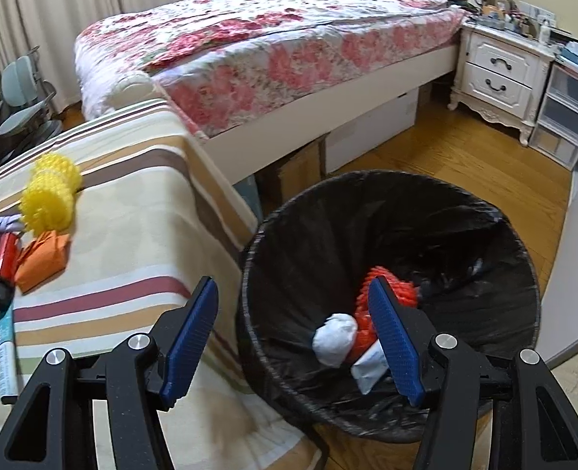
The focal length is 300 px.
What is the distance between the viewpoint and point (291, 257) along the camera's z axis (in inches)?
11.81

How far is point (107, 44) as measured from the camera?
83.3 centimetres

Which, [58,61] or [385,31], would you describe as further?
[58,61]

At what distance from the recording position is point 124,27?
1230 mm

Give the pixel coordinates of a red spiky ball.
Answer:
(364, 313)

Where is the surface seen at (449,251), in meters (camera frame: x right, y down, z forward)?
(0.186, 0.023, 0.315)

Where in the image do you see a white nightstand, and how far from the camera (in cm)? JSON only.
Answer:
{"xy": [498, 82], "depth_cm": 112.5}

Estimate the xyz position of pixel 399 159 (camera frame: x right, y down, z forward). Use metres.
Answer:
(0.478, -0.318, 1.209)

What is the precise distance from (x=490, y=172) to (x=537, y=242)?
0.410m

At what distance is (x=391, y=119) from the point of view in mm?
1220

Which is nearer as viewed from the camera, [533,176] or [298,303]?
[298,303]

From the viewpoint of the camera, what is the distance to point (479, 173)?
1.111 metres

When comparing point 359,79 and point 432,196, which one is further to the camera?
point 359,79

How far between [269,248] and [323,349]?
0.374 feet

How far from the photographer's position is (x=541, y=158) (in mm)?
1150

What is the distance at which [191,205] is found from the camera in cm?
26.1

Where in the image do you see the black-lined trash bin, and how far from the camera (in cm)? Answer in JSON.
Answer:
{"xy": [391, 234], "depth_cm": 35.7}

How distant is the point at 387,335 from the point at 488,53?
1.674 meters

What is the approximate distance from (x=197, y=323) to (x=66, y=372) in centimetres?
4.6

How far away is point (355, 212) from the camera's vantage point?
33.7 cm
